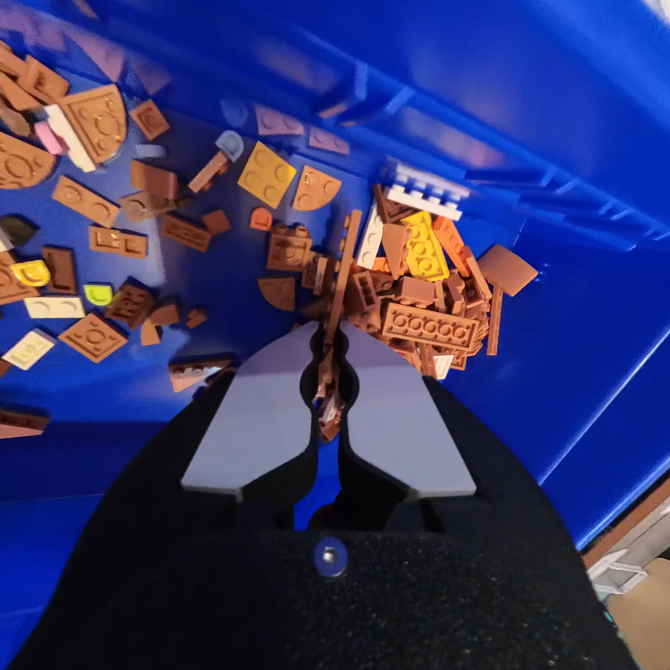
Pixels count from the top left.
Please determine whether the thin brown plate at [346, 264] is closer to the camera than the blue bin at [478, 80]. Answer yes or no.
No.

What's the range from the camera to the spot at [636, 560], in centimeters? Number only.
127.1

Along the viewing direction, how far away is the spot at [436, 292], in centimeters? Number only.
15.3

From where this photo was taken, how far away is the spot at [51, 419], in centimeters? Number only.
13.2

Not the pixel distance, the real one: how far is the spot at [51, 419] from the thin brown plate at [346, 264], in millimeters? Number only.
146

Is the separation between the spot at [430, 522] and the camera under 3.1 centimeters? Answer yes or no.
No.

